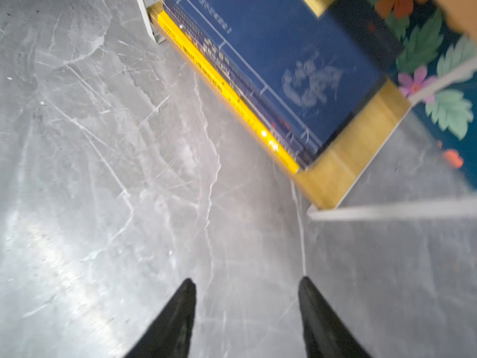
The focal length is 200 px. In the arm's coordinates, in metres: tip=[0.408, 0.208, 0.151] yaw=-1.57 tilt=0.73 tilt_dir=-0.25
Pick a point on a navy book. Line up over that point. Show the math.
Navy book: pixel (312, 75)
Going straight down, the gripper lands at: (216, 251)
Gap right in the image ≈ 0.071 m
Gap up in the image ≈ 0.146 m
Image right, in the arm's axes = (cos(yaw), sin(yaw)) = (cos(-1.57), sin(-1.57)) = (0.001, -1.000)
Image up, in the arm's axes = (-sin(yaw), cos(yaw)) = (1.000, 0.001)
Move = gap right × image right + gap up × image up = 0.071 × (0.001, -1.000) + 0.146 × (1.000, 0.001) = (0.146, -0.071) m
New position = tip + move = (0.408, 0.208) + (0.146, -0.071) = (0.554, 0.137) m
Length of the move = √(0.146² + (-0.071)²) = 0.162 m
Lined up before moving (within 0.02 m)? 0.162 ≥ 0.02, so no
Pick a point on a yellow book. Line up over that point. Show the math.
Yellow book: pixel (171, 29)
Going straight down, the gripper lands at: (216, 251)
Gap right in the image ≈ -0.057 m
Gap up in the image ≈ 0.211 m
Image right, in the arm's axes = (cos(yaw), sin(yaw)) = (cos(-1.57), sin(-1.57)) = (0.001, -1.000)
Image up, in the arm's axes = (-sin(yaw), cos(yaw)) = (1.000, 0.001)
Move = gap right × image right + gap up × image up = -0.057 × (0.001, -1.000) + 0.211 × (1.000, 0.001) = (0.211, 0.057) m
New position = tip + move = (0.408, 0.208) + (0.211, 0.057) = (0.619, 0.265) m
Length of the move = √(0.211² + 0.057²) = 0.219 m
Lined up before moving (within 0.02 m)? 0.219 ≥ 0.02, so no
